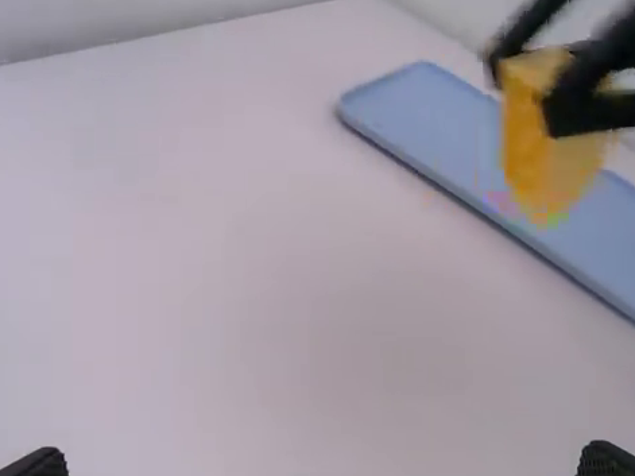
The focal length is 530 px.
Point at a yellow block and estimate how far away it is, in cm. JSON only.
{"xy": [550, 170], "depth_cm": 16.4}
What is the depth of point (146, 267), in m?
0.317
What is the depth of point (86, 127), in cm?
38.6
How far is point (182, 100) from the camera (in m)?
0.455
